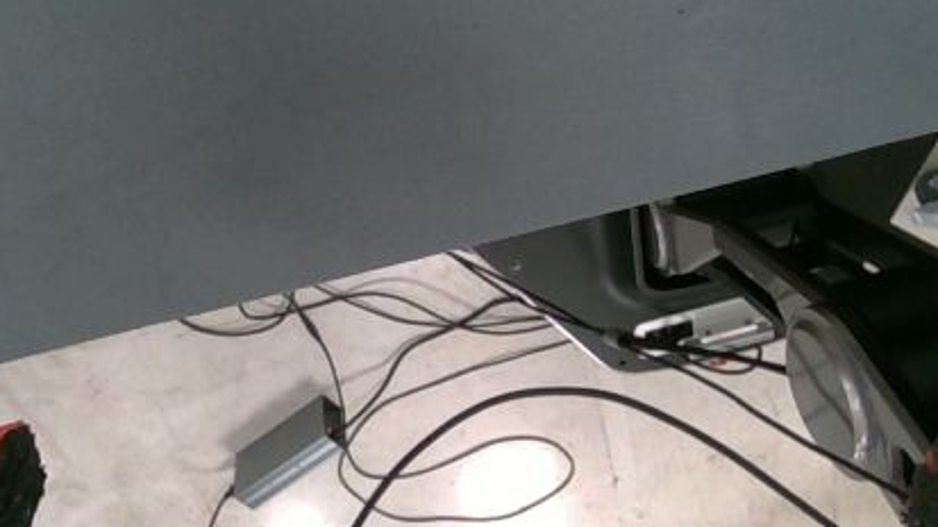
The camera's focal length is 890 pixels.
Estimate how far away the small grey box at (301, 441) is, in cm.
154.9
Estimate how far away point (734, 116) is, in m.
0.282
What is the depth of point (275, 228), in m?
0.286
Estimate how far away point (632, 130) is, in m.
0.281
